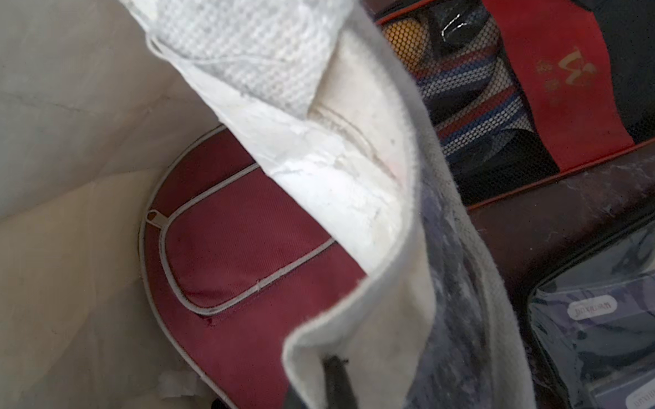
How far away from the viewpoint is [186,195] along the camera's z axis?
0.302 meters

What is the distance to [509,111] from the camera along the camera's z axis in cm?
28.9

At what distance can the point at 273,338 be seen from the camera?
0.932 ft

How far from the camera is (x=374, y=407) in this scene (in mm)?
90

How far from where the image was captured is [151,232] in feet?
0.981

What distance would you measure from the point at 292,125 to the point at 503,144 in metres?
0.258

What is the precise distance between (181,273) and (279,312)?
7.8 cm

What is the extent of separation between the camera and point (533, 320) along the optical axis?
0.288 metres

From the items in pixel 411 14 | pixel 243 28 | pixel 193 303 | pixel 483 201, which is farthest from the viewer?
pixel 483 201

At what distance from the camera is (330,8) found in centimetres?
7.0

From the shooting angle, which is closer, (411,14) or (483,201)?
(411,14)

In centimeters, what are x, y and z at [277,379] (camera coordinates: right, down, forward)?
(-3.7, 11.6, 28.5)

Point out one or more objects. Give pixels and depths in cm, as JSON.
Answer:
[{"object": "maroon paddle case", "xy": [234, 250], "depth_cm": 28.6}]

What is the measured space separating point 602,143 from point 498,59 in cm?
10.5

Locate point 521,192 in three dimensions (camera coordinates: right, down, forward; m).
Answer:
(0.162, -0.012, 0.320)

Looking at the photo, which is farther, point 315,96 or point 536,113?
point 536,113

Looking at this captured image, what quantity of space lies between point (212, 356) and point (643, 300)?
31.6 cm

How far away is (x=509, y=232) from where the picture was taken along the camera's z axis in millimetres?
325
